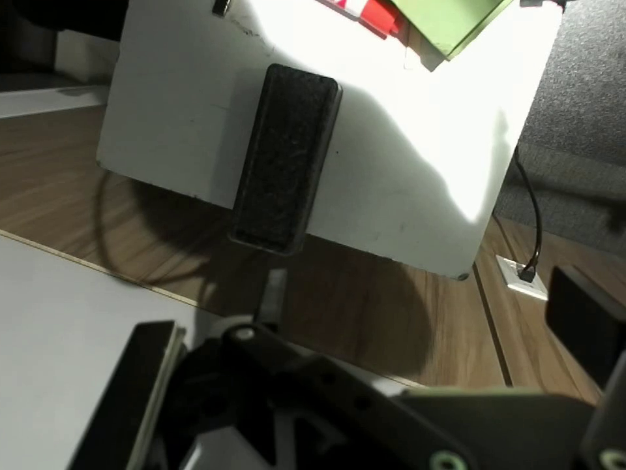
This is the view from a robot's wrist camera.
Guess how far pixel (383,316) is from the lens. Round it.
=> 63 cm
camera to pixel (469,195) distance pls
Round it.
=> 34 cm
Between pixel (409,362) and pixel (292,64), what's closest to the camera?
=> pixel (292,64)
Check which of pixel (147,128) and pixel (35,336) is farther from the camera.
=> pixel (35,336)
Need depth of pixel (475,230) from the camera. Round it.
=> 34 cm
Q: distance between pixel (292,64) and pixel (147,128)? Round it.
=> 12 cm
